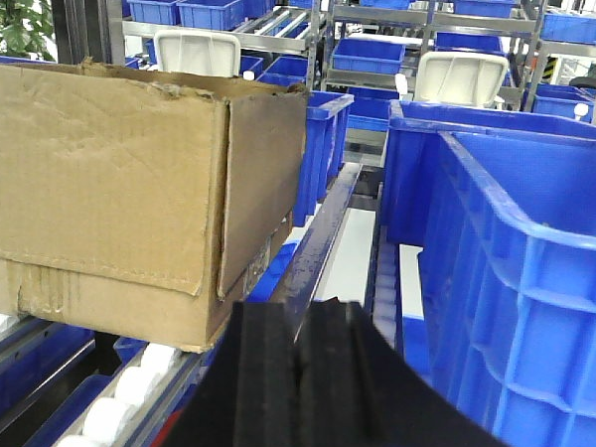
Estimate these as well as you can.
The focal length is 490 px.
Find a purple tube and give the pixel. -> There isn't a purple tube in this view.
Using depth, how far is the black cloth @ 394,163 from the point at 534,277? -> No black cloth in view, so I can't say.
Give me the range from the camera to the point at 555,174. -> Approximately 23.0 in
box visible? Return a boolean. -> True
